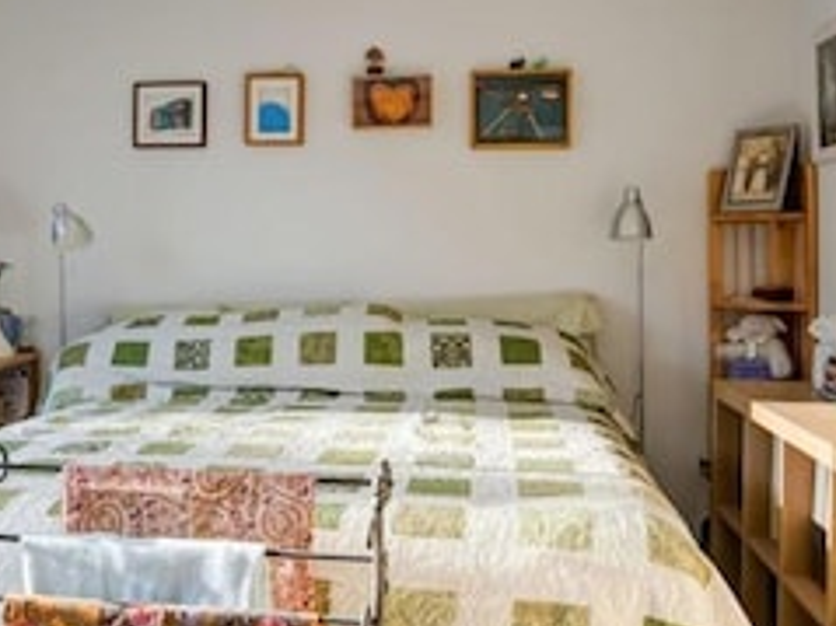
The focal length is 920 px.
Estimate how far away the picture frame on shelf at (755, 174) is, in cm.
338.3
